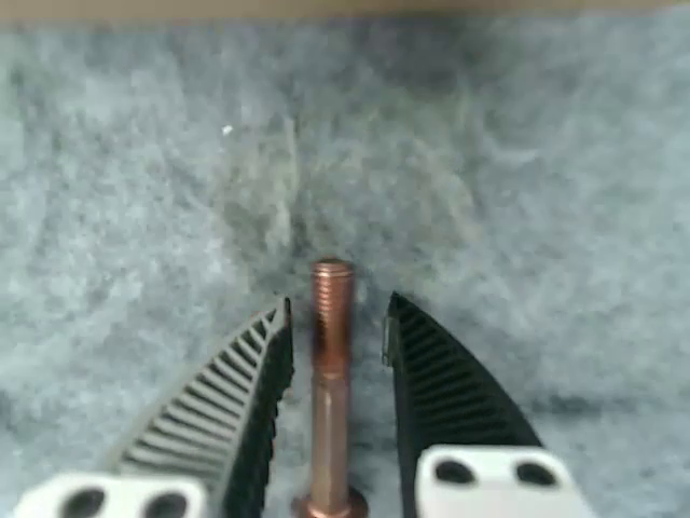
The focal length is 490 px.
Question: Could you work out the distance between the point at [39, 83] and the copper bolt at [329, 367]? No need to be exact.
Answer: 9 cm.

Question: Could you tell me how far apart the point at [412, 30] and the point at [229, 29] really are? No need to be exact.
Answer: 4 cm.

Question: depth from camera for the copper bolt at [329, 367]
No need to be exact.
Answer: 11 cm.

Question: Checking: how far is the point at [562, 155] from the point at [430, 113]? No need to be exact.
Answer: 3 cm.

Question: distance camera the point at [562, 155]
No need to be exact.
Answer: 11 cm.

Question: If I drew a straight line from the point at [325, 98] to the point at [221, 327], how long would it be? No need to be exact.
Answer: 6 cm.

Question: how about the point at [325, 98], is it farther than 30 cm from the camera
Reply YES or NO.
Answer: NO.

